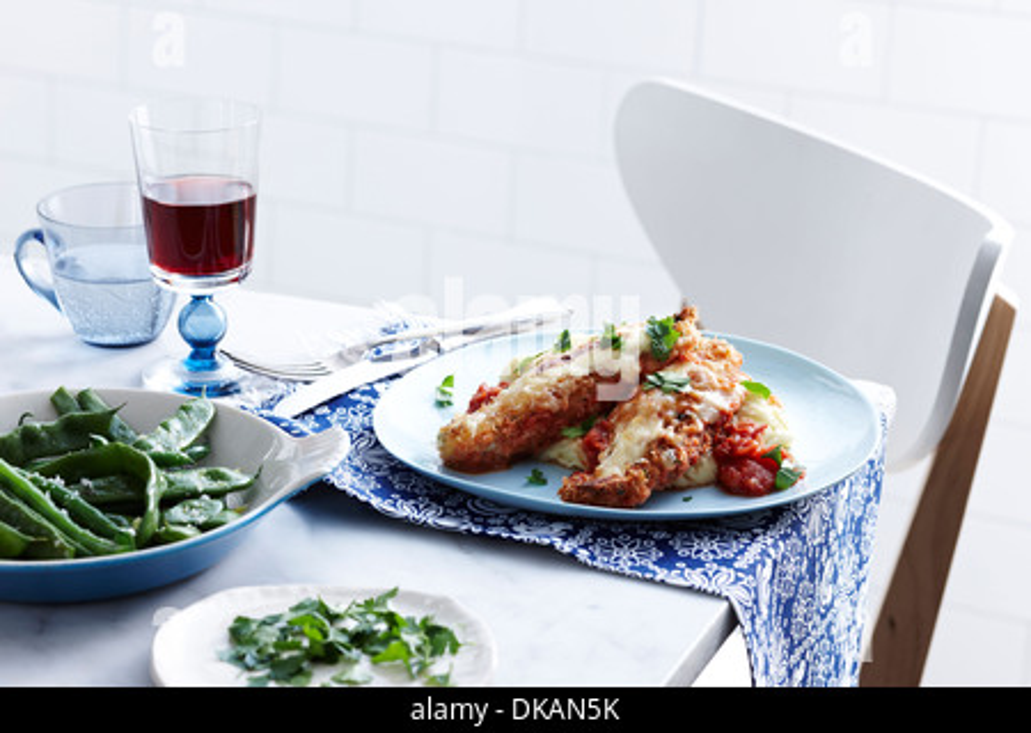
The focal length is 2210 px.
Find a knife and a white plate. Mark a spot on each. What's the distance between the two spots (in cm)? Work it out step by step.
Knife: pixel (399, 365), depth ≈ 129.3 cm
White plate: pixel (786, 374), depth ≈ 127.1 cm
Offset in the image plane ≈ 22.4 cm
Depth offset = 129.3 - 127.1 = 2.2 cm
Straight-line distance = √(offset in the image plane² + depth offset²) = √(22.4² + 2.2²) = 22.5 cm
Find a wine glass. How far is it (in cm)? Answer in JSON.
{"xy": [198, 223], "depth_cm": 122.6}
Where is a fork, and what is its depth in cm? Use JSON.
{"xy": [331, 360], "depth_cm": 129.5}
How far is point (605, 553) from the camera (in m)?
1.08
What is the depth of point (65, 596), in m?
1.02
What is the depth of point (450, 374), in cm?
126.2
